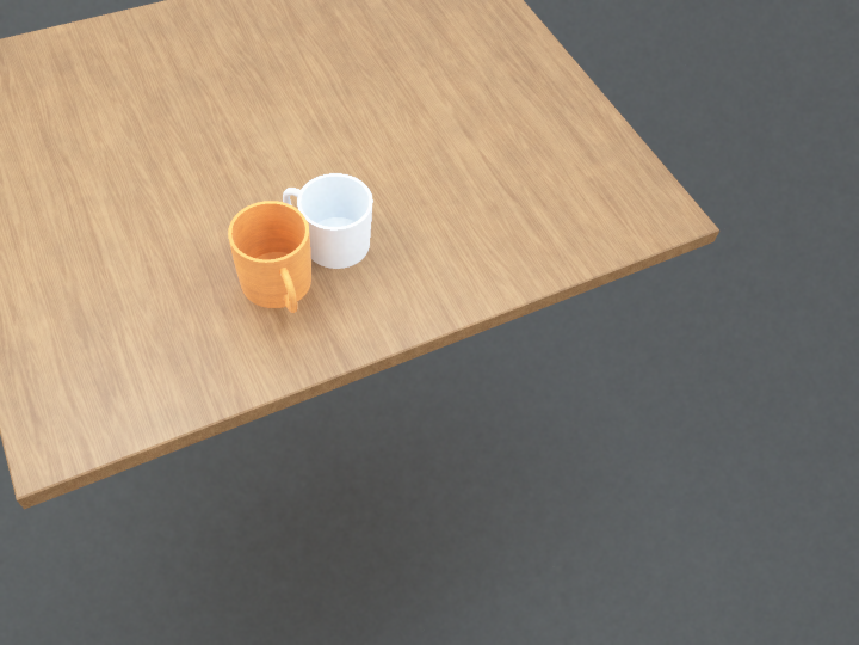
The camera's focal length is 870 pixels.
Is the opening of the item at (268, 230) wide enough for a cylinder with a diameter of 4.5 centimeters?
Yes

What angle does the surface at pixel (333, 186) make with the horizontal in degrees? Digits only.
88

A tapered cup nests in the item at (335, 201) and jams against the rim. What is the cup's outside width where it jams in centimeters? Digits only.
8.9

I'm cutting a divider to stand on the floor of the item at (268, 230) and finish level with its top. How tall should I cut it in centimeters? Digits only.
9.5

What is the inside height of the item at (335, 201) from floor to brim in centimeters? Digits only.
7.9

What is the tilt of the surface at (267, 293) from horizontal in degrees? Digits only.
88

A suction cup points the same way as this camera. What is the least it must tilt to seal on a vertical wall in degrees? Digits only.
56

